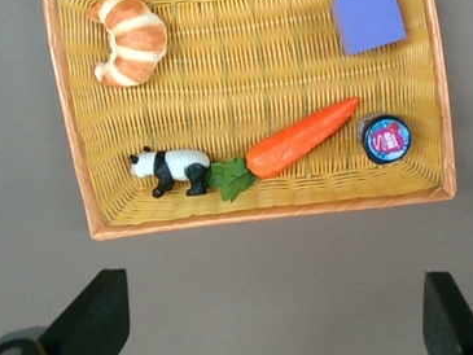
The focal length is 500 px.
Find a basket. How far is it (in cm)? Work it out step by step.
Location: (255, 60)
Edges: (63, 109), (442, 60)
Apparent size = √((442 − 63)² + (109 − 60)²) = 382 px
Physical size ≈ 39.6 cm
Distance = focal length × physical size ÷ apparent size = 500 × 39.6 ÷ 382 = 51.8 cm
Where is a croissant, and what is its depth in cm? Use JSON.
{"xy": [138, 34], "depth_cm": 52.4}
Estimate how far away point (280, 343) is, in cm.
60.1
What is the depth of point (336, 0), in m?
0.509
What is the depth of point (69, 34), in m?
0.533
